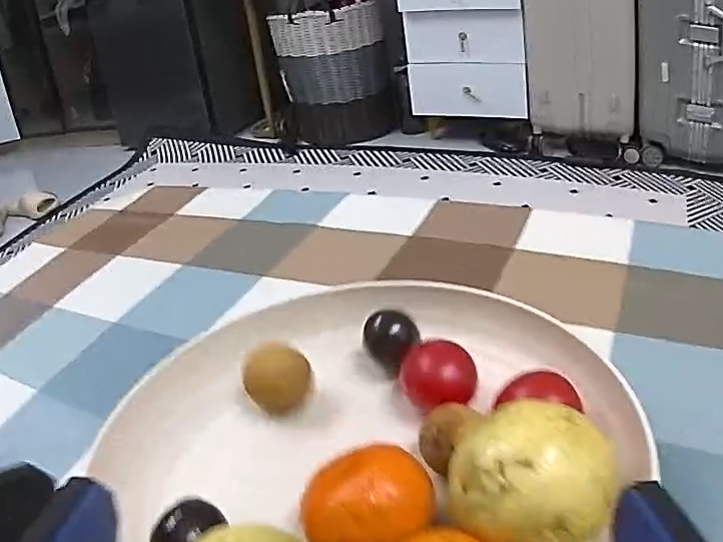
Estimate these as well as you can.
Q: For the longest reach from an image edge to the fruit bowl at (183, 433), should the arm enter from the left or right edge?
A: right
Q: To get the fruit bowl at (183, 433) more centred, should the arm rotate the camera a bit left?
A: yes
